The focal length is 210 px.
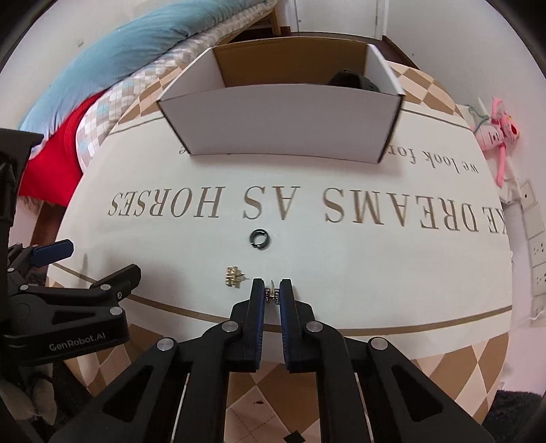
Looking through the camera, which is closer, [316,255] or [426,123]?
[316,255]

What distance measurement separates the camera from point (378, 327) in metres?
0.113

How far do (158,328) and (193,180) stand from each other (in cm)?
12.9

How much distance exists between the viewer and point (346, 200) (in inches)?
5.85

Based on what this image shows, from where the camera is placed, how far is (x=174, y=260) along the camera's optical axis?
0.150 m

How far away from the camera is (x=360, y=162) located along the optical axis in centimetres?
16.0

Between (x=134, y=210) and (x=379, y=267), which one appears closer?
(x=379, y=267)

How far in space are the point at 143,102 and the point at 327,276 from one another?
0.401 metres

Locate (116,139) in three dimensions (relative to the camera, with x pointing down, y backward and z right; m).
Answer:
(-0.145, -0.241, -0.243)

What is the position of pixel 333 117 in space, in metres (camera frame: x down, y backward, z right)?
(-0.078, -0.124, 0.043)

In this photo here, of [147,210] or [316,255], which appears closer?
[316,255]

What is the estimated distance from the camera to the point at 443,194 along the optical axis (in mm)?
138

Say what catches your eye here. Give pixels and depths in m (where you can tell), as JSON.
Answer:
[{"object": "small gold earring", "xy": [272, 292], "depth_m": 0.132}, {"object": "white cloth", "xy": [341, 258], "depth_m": 0.134}, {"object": "dark ring", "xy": [260, 238]}]

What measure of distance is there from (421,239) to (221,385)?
156 millimetres

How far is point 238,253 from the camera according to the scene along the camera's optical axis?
0.145 m

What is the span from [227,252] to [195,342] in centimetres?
8.3

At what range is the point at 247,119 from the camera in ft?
0.456

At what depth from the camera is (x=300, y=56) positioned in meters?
0.168
